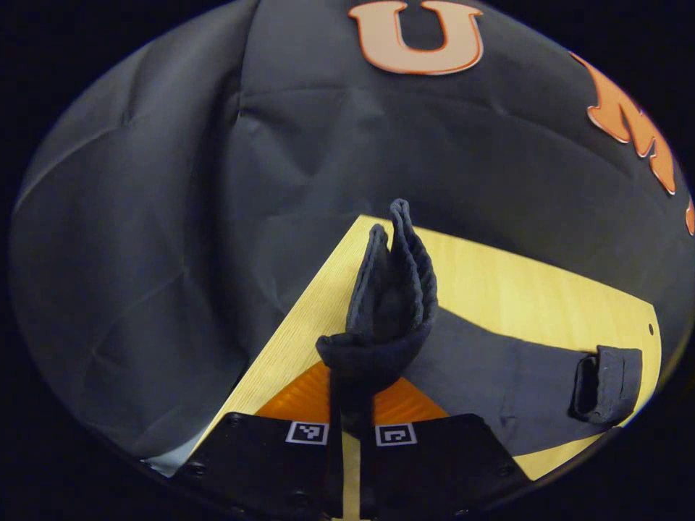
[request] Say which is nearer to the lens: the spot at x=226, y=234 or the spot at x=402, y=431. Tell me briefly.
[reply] Looks like the spot at x=402, y=431.
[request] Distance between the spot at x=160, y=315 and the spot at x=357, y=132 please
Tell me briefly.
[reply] Straight line: 23.7in.
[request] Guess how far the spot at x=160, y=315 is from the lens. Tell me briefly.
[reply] Somewhere near 14.9in.
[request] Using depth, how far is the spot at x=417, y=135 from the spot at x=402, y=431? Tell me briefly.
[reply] The distance is about 17.1in.
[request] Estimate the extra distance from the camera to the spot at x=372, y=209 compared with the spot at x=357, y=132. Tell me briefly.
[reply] Something like 4.1in.
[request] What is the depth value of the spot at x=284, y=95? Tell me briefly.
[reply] Somewhere near 14.3in.
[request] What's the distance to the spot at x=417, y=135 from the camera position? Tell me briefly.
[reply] It's roughly 13.3in from the lens.
